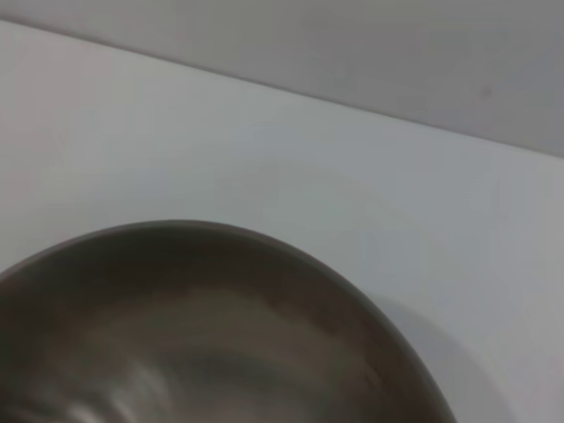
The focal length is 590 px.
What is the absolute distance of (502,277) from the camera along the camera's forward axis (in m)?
0.311

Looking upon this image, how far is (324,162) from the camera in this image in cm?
36.9

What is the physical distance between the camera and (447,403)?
27.2 cm

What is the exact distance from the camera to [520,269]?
0.314 metres

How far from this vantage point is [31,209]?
1.206 feet

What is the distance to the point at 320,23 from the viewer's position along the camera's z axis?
1.226ft

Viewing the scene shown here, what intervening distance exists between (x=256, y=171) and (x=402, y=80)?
11.0cm

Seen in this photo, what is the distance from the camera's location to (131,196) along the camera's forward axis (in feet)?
1.200

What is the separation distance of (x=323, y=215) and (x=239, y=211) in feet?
0.162

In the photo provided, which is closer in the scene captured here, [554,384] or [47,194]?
[554,384]

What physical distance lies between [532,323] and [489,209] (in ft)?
0.238

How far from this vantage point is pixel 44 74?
44.5cm

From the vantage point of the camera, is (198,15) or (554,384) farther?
(198,15)

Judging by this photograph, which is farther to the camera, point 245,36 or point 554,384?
point 245,36

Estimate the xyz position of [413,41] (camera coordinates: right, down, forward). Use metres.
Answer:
(0.079, -0.102, 0.356)

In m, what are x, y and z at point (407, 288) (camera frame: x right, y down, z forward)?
(0.066, 0.041, 0.311)

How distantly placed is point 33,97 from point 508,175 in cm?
32.4

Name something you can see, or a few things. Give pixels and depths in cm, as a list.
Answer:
- grey wall (373, 36): 36.5 cm
